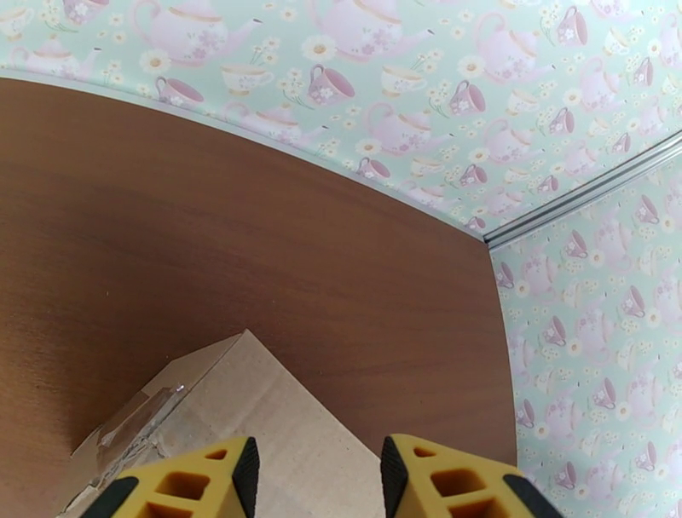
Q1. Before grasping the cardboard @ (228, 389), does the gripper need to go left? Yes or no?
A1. Yes.

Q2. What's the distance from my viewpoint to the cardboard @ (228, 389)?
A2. The camera is 13.8cm from the cardboard @ (228, 389).

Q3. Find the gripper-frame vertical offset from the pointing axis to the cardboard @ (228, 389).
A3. Move the gripper 2.3cm down.

